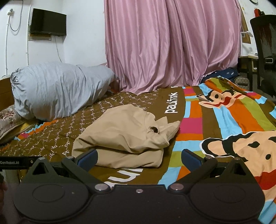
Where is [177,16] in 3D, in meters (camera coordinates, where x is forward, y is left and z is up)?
(1.013, -0.396, 1.084)

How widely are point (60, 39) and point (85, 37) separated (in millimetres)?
485

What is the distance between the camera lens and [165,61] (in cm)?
117.8

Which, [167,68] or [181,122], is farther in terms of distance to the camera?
[167,68]

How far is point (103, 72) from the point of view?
3.752 feet

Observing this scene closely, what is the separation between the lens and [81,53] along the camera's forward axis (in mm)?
1544

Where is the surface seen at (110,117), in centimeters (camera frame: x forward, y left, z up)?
(44.1, 10.0, 0.3)

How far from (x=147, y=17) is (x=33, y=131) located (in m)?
1.448

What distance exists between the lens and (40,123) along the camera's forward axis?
78.1cm

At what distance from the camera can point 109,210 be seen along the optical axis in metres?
0.041

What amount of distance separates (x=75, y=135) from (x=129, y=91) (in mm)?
737

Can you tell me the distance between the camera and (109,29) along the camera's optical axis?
126.0 centimetres

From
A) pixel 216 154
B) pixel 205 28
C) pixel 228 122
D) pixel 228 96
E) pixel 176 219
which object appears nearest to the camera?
pixel 176 219

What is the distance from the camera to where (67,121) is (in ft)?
2.449

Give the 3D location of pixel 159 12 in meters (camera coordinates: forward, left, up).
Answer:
(1.008, -0.211, 1.121)

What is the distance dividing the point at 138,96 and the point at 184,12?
3.677 feet

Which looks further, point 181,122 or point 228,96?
point 228,96

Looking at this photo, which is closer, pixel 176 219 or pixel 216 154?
pixel 176 219

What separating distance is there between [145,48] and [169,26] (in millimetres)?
385

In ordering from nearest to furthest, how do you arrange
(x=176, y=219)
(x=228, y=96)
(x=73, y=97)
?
(x=176, y=219) < (x=228, y=96) < (x=73, y=97)

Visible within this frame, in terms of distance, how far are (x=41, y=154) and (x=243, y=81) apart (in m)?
1.514

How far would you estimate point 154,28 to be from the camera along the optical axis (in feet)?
3.503

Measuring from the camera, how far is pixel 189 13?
994mm
